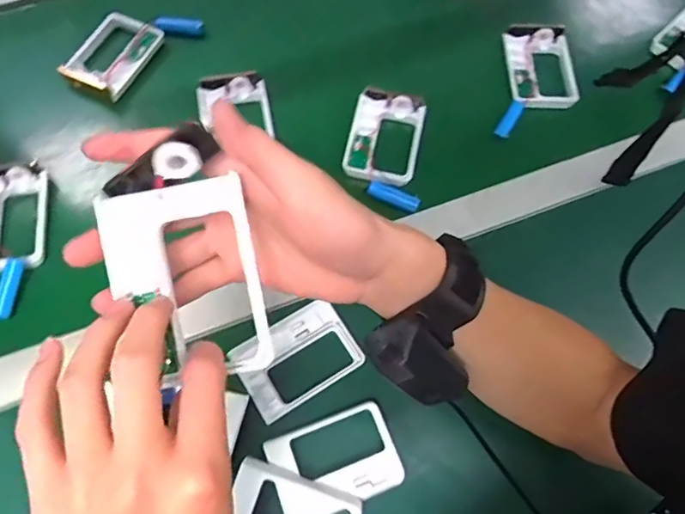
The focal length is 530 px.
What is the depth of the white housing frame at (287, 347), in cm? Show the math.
Opposite edges: (246, 390), (348, 329)
Actual span ≈ 9.8 cm
Span in the image = √((348 - 246)² + (390 - 329)²) = 119 px
Depth = focal length × actual span / span in the image = 530 × 9.8 / 119 = 43.6 cm
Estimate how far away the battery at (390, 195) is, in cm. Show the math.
Opposite edges: (368, 186), (419, 207)
Actual span ≈ 5.3 cm
Span in the image = √((419 - 368)² + (207 - 186)²) = 55 px
Depth = focal length × actual span / span in the image = 530 × 5.3 / 55 = 51.1 cm
